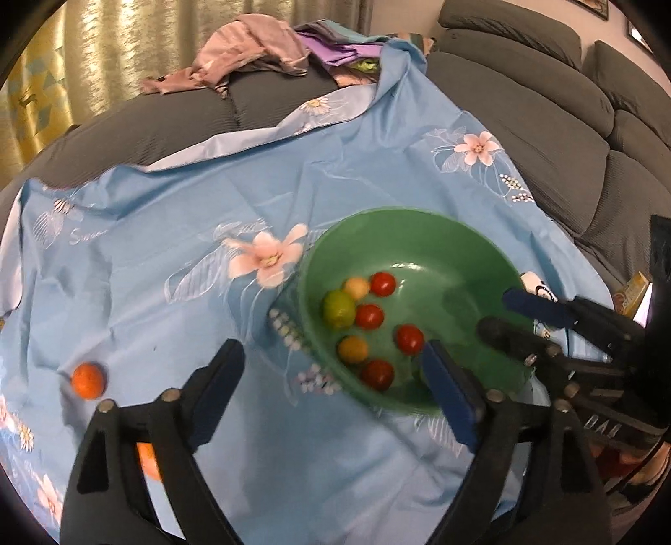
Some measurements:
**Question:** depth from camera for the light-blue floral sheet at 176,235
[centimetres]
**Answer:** approx. 32.5 centimetres

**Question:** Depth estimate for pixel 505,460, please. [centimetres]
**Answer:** approx. 4.1 centimetres

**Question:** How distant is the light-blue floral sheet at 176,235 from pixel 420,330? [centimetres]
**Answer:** approx. 34.8 centimetres

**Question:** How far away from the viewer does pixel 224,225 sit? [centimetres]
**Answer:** approx. 33.8 centimetres

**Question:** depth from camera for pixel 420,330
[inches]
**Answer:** approx. 9.2 inches

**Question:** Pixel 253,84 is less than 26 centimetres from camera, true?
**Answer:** no

